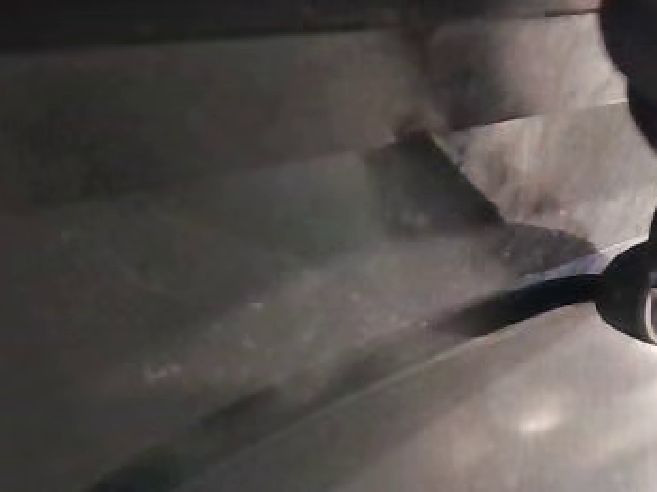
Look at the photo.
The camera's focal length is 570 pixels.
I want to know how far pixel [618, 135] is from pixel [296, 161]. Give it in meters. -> 0.058 m.
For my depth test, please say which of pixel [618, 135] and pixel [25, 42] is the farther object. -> Pixel [618, 135].
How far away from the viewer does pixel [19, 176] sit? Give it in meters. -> 0.073 m.
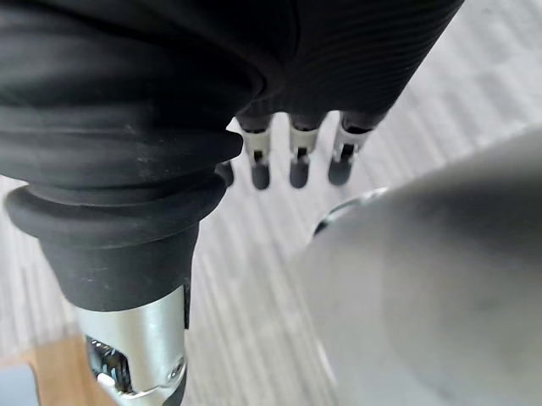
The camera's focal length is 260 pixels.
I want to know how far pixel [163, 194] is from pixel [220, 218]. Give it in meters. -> 0.688 m.
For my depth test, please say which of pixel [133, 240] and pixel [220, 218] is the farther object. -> Pixel [220, 218].
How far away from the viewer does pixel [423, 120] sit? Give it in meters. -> 0.603 m.
